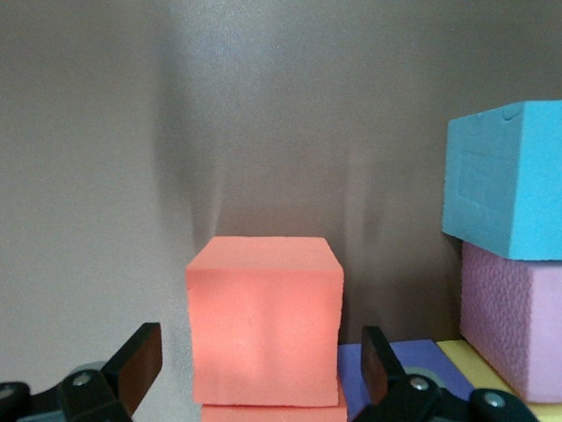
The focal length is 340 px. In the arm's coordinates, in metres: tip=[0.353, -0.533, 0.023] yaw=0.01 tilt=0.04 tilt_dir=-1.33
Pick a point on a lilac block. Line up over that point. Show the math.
Lilac block: at (422, 353)
Going straight down, the gripper lands at: (262, 343)
Gap right in the picture ≈ 0.087 m
Gap up in the picture ≈ -0.020 m
Picture right, in the arm's axes = (cos(yaw), sin(yaw)) = (cos(0.01), sin(0.01)) = (1.000, 0.010)
Picture up, in the arm's axes = (-sin(yaw), cos(yaw)) = (-0.010, 1.000)
Move = gap right × picture right + gap up × picture up = 0.087 × (1.000, 0.010) + (-0.020) × (-0.010, 1.000) = (0.087, -0.019) m
Goal = tip + move = (0.353, -0.533) + (0.087, -0.019) = (0.440, -0.552) m
Length of the move = √(0.087² + (-0.019)²) = 0.089 m
Lined up to begin with (within 0.02 m)? 0.089 ≥ 0.02, so no
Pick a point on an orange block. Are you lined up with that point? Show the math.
Orange block: at (264, 294)
Going straight down, the gripper lands at: (262, 343)
Gap right in the picture ≈ 0.003 m
Gap up in the picture ≈ 0.036 m
Picture right, in the arm's axes = (cos(yaw), sin(yaw)) = (cos(0.01), sin(0.01)) = (1.000, 0.010)
Picture up, in the arm's axes = (-sin(yaw), cos(yaw)) = (-0.010, 1.000)
Move = gap right × picture right + gap up × picture up = 0.003 × (1.000, 0.010) + 0.036 × (-0.010, 1.000) = (0.003, 0.036) m
Goal = tip + move = (0.353, -0.533) + (0.003, 0.036) = (0.356, -0.497) m
Length of the move = √(0.003² + 0.036²) = 0.036 m
Lined up (within 0.02 m)? 0.036 ≥ 0.02, so no
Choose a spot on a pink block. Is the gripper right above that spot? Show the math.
Pink block: at (512, 298)
Going straight down, the gripper lands at: (262, 343)
Gap right in the picture ≈ 0.111 m
Gap up in the picture ≈ 0.026 m
Picture right, in the arm's axes = (cos(yaw), sin(yaw)) = (cos(0.01), sin(0.01)) = (1.000, 0.010)
Picture up, in the arm's axes = (-sin(yaw), cos(yaw)) = (-0.010, 1.000)
Move = gap right × picture right + gap up × picture up = 0.111 × (1.000, 0.010) + 0.026 × (-0.010, 1.000) = (0.111, 0.027) m
Goal = tip + move = (0.353, -0.533) + (0.111, 0.027) = (0.464, -0.506) m
Length of the move = √(0.111² + 0.027²) = 0.114 m
Lined up (within 0.02 m)? 0.114 ≥ 0.02, so no
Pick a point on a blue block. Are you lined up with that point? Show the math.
Blue block: at (502, 207)
Going straight down, the gripper lands at: (262, 343)
Gap right in the picture ≈ 0.101 m
Gap up in the picture ≈ 0.067 m
Picture right, in the arm's axes = (cos(yaw), sin(yaw)) = (cos(0.01), sin(0.01)) = (1.000, 0.010)
Picture up, in the arm's axes = (-sin(yaw), cos(yaw)) = (-0.010, 1.000)
Move = gap right × picture right + gap up × picture up = 0.101 × (1.000, 0.010) + 0.067 × (-0.010, 1.000) = (0.100, 0.068) m
Goal = tip + move = (0.353, -0.533) + (0.100, 0.068) = (0.453, -0.465) m
Length of the move = √(0.100² + 0.068²) = 0.121 m
Lined up (within 0.02 m)? 0.121 ≥ 0.02, so no
